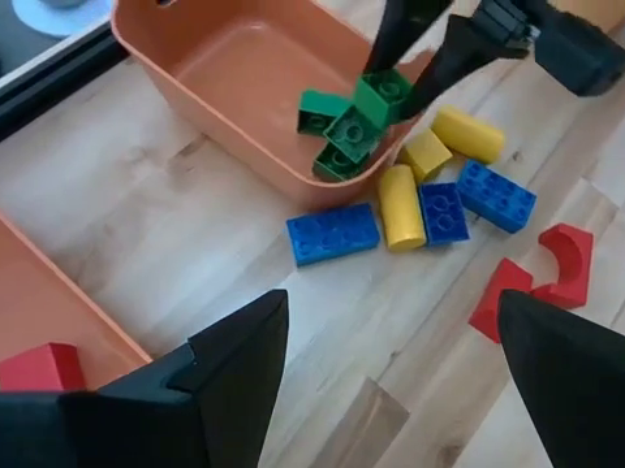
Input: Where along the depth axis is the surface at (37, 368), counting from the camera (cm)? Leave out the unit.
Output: 25.7
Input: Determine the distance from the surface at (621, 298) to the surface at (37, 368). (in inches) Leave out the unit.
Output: 16.7
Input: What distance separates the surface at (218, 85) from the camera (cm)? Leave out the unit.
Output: 36.3
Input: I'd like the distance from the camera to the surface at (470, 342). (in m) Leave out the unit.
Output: 0.308
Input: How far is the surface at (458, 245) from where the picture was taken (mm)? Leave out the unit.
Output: 333
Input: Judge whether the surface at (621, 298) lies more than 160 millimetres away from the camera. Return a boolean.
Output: true
